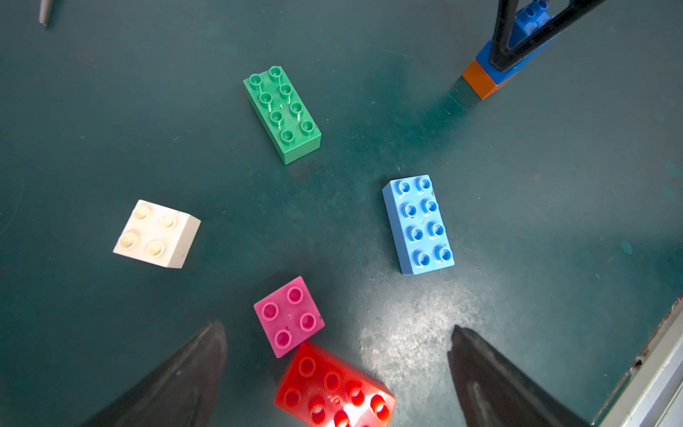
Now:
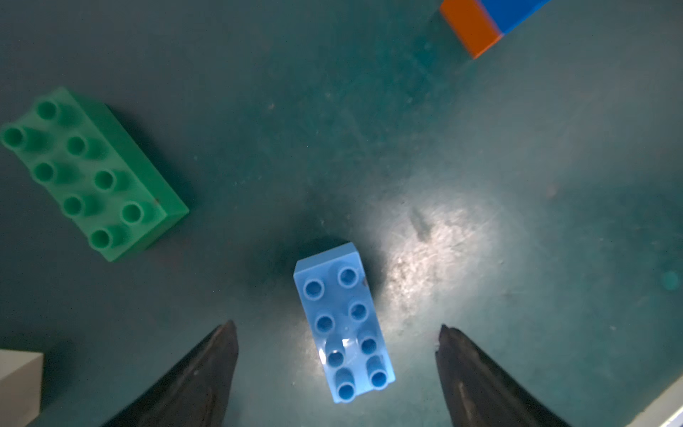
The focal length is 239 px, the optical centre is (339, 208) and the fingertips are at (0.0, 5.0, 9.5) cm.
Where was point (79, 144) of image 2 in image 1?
[288, 89]
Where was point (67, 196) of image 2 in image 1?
[275, 111]
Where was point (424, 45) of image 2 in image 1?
[455, 89]
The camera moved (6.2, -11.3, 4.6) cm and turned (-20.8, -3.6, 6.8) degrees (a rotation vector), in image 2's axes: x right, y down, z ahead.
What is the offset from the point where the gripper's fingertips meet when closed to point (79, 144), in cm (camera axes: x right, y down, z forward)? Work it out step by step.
Match in image 1: (288, 89)
Lens distortion: small
Without the rotation = (288, 89) rotated by (20.8, 3.6, -6.8) degrees = (267, -38)
Shift in x = 267 - 79 = 188 px
Pixels from centre = 267 - 339 = -72 px
Depth = (focal length · move right - pixels from centre · move ahead) / shift = (239 · 6.2 - (-72) · 4.6) / 188 = (1481.8 - (-331.2)) / 188 = 1813 / 188 = 9.6 cm
Right of the camera ≈ -10.5 cm
Down from the camera ≈ -2.4 cm
Offset = (right, down, depth) - fingertips = (-10.5, -2.4, 9.6) - (0.0, 5.0, 9.5) = (-10.5, -7.4, 0.1) cm
Would closing now pinch that exact spot? no
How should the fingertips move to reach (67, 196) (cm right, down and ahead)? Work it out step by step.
Match in image 1: (275, 111)
Lens distortion: small
Without the rotation = (275, 111) rotated by (20.8, 3.6, -6.8) degrees = (258, 0)
Shift in y = 0 - 196 = -196 px
Pixels from centre = 0 - 208 = -208 px
Depth = (focal length · move down - pixels from centre · move ahead) / shift = (239 · (-11.3) - (-208) · 4.6) / (-196) = (-2700.7 - (-956.8)) / (-196) = -1743.9 / (-196) = 8.9 cm
Right of the camera = (x - centre x) · depth / focal length = (67 - 339) · 8.9 / 239 = -10.1 cm
Down from the camera = (y - centre y) · depth / focal length = (196 - 208) · 8.9 / 239 = -0.4 cm
Offset = (right, down, depth) - fingertips = (-10.1, -0.4, 8.9) - (0.0, 5.0, 9.5) = (-10.1, -5.4, -0.6) cm
Would closing now pinch that exact spot? no
